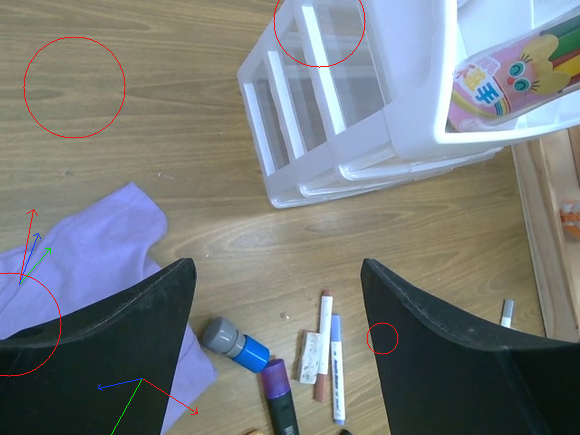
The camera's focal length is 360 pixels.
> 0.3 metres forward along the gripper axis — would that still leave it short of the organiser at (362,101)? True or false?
False.
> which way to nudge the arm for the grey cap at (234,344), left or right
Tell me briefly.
Easy: left.
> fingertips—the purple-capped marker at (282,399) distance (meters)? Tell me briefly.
0.270 metres away.
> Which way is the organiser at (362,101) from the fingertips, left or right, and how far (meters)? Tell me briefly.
0.062 metres to the right.
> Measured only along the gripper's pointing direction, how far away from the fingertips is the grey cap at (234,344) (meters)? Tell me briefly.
It's 0.045 metres.
